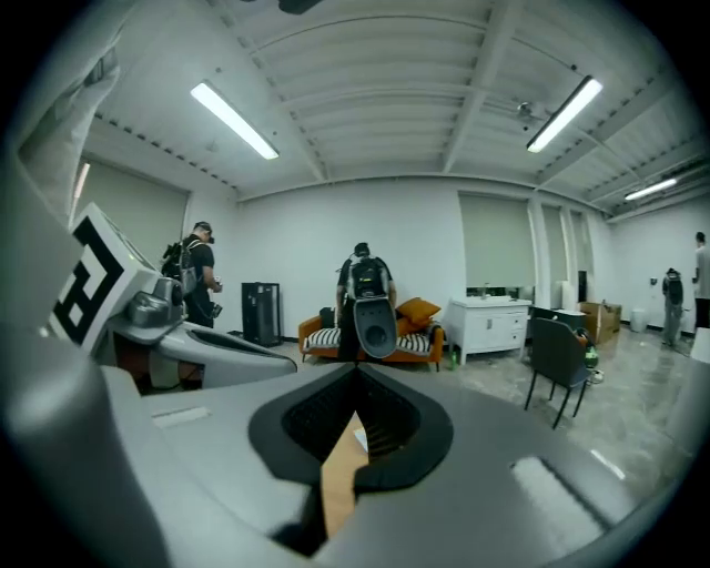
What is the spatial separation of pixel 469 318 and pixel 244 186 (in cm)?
435.3

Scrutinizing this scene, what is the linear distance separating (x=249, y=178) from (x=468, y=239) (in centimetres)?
389.8

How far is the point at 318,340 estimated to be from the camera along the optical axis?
6.281 feet

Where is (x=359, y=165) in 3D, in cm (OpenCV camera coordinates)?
(3.4, -184.7, 236.7)

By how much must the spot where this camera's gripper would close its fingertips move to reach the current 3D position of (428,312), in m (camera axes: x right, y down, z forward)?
(0.845, 0.307, 1.778)

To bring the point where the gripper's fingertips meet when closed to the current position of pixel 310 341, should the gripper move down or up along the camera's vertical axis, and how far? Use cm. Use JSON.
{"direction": "down", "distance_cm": 65.9}

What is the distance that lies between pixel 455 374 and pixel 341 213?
8.956ft

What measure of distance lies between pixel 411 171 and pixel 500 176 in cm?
152.4

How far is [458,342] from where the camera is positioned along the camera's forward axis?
1932 millimetres

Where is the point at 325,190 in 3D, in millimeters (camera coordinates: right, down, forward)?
(-551, -1567, 2642)

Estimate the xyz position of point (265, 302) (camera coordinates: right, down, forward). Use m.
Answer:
(-1.476, 0.328, 2.489)

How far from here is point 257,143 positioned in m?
1.36

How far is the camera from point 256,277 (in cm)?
284.5

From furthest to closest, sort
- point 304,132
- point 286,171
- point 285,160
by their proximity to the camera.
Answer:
1. point 286,171
2. point 285,160
3. point 304,132

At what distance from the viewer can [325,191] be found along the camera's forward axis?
2.64 m

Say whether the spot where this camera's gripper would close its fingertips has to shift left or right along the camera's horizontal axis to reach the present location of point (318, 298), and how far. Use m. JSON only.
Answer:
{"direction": "left", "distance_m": 0.613}

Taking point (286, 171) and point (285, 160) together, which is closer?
point (285, 160)

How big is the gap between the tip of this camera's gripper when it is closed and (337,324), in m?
2.39

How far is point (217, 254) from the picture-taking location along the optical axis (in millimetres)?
2565

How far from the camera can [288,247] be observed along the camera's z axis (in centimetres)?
273.9

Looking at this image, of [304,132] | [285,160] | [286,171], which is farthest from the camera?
[286,171]

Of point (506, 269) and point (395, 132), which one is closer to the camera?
point (395, 132)

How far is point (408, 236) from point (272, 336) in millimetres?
2720

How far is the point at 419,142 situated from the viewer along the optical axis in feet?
5.86

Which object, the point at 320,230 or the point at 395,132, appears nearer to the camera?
the point at 395,132

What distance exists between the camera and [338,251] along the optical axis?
2.59m

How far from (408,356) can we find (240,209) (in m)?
4.04
